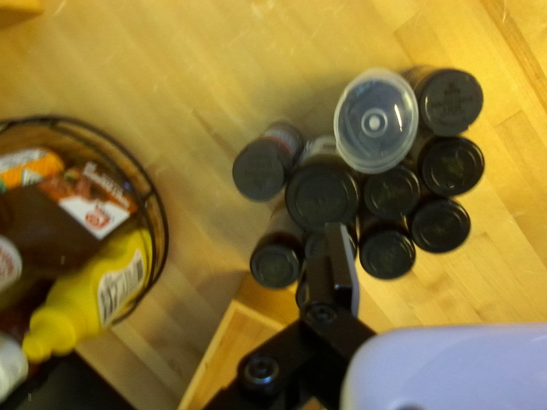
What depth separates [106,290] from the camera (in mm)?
363

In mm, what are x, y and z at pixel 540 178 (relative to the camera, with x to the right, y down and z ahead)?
(256, -25, 371)

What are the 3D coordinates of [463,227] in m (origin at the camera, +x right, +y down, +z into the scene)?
(0.142, 0.017, 0.292)

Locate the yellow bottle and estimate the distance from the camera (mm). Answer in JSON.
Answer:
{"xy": [88, 296], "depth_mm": 342}

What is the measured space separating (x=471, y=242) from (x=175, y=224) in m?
0.32

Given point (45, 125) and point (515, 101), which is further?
point (45, 125)

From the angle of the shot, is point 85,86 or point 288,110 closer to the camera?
point 288,110

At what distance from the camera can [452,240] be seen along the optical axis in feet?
0.97

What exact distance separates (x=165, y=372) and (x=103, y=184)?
0.29 metres

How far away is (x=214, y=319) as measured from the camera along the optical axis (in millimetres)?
499

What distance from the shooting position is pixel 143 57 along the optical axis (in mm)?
406

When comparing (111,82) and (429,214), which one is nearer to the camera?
(429,214)

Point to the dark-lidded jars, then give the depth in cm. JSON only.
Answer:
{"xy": [322, 196], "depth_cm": 28.5}

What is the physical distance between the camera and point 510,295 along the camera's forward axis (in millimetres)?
416

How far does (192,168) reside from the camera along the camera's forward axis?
43.6 cm

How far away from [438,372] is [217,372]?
0.49 m

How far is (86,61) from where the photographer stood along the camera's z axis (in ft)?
1.37

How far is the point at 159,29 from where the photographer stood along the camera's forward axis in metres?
0.39

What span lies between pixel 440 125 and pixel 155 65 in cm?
28.1

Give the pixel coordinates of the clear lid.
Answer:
(375,122)
